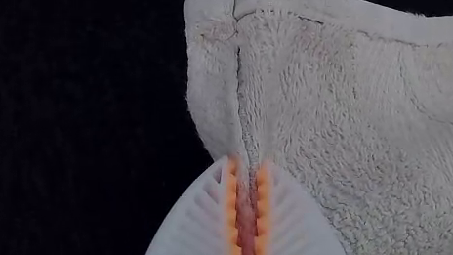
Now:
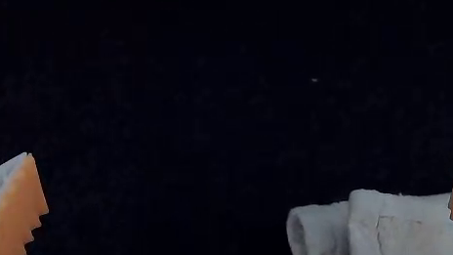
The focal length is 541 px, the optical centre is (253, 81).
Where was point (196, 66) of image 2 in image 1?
[52, 143]
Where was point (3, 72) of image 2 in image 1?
out of view
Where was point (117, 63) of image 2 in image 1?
out of view
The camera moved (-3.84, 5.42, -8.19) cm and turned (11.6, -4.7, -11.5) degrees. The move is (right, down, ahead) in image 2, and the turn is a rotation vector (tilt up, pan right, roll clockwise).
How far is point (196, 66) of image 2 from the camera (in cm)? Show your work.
Same point in image 1: (52, 143)
Lens distortion: too large to triangulate
Depth by eye ≈ 26.9 cm
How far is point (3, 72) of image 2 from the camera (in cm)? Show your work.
Same point in image 1: out of view, so can't triangulate
Depth by eye ≈ 24.3 cm
